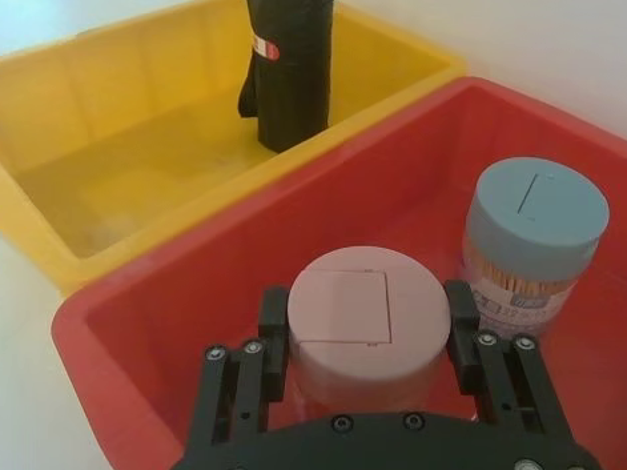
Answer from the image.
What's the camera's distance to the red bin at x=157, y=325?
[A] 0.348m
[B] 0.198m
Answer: B
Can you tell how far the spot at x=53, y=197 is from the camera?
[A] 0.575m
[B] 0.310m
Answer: B
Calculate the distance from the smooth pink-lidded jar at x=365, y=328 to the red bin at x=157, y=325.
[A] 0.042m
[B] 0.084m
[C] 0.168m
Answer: B
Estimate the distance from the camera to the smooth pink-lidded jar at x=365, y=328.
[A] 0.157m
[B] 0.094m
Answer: A
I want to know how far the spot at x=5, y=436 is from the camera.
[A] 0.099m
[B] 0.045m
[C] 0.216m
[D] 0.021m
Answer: C
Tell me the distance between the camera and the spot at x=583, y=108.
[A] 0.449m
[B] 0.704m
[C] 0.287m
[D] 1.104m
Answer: C
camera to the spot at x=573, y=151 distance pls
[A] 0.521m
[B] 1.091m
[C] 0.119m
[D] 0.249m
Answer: D
